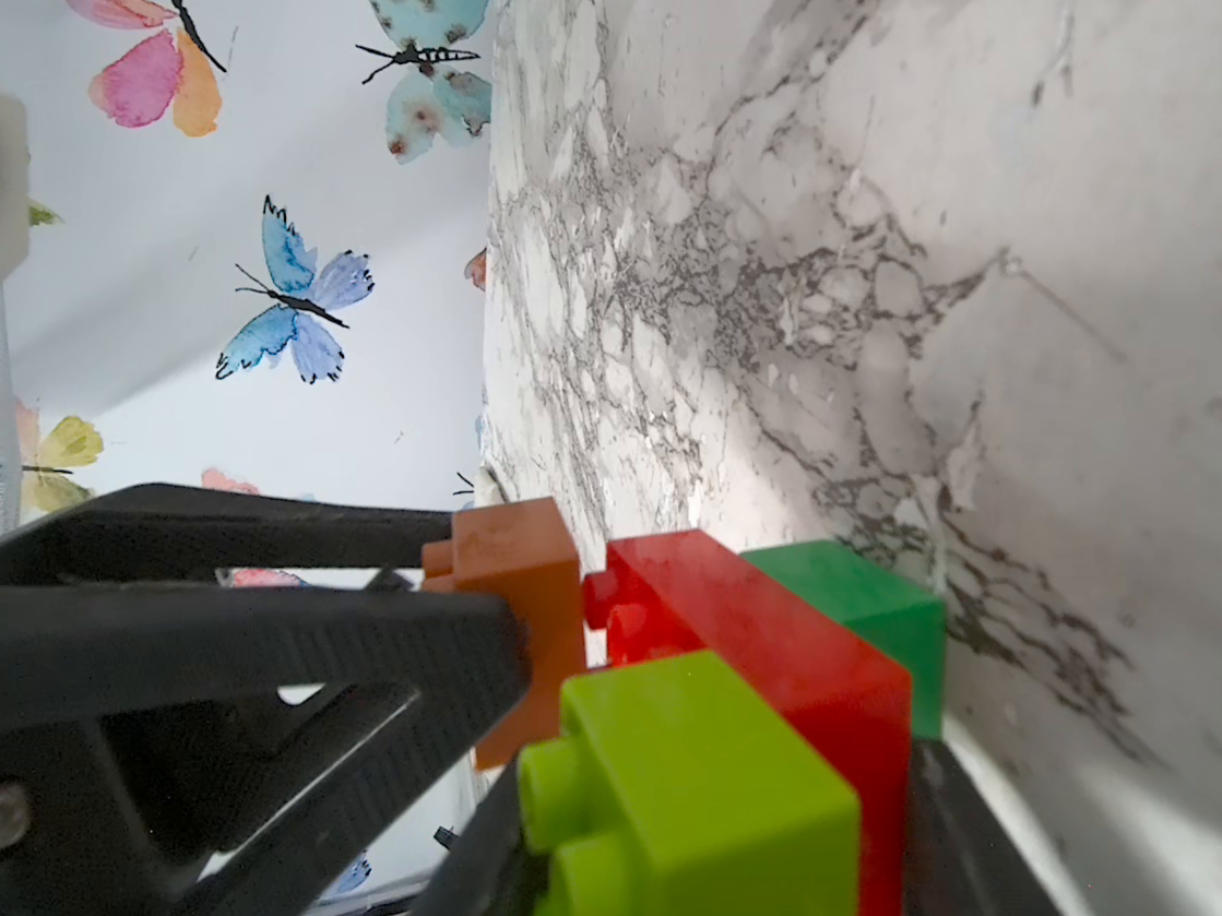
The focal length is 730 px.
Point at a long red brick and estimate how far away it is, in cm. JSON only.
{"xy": [775, 663], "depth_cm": 9.0}
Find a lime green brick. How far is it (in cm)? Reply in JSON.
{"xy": [680, 821], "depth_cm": 6.2}
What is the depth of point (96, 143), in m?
0.546
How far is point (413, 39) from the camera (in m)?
0.588
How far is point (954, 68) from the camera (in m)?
0.107
